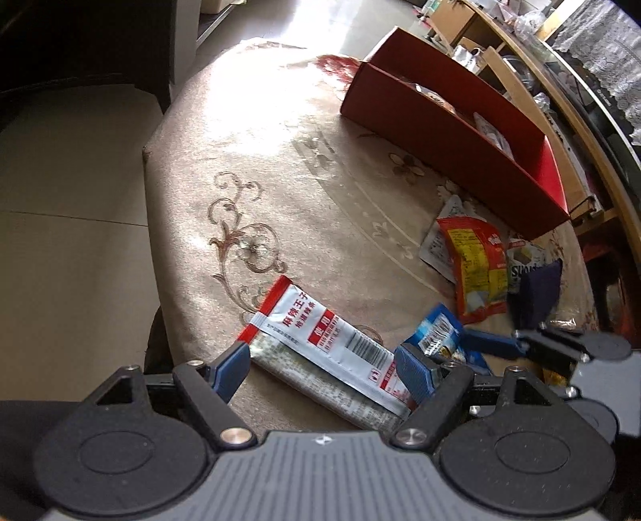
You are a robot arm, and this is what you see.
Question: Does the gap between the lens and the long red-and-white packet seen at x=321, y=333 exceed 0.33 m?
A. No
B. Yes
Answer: A

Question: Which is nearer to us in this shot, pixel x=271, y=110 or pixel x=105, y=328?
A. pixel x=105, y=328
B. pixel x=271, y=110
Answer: B

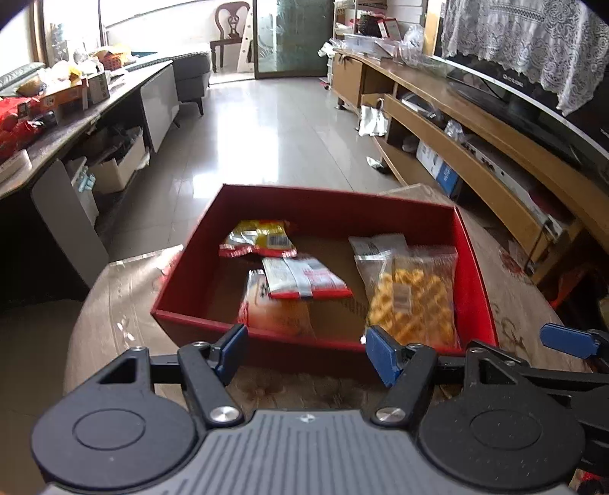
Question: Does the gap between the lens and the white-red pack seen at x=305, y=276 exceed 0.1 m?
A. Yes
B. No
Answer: A

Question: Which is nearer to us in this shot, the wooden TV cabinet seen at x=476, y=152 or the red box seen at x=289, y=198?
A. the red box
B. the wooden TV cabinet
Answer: A

